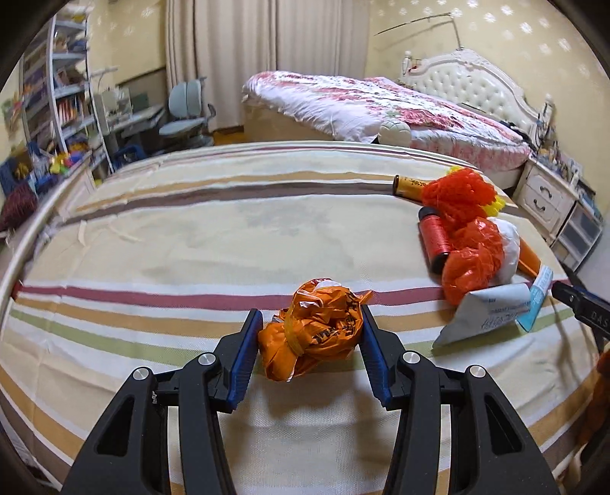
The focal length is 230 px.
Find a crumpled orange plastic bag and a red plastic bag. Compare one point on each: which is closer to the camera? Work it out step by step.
Crumpled orange plastic bag: pixel (313, 334), depth ≈ 9.5 cm
Red plastic bag: pixel (473, 263), depth ≈ 11.9 cm
Comparison: 9.5 < 11.9
Closer: crumpled orange plastic bag
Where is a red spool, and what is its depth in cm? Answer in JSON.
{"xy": [434, 240], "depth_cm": 16.7}
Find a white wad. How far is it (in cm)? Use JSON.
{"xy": [509, 246], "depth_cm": 14.0}
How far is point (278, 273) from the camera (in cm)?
16.4
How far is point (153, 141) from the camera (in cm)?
188.3
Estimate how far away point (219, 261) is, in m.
0.170
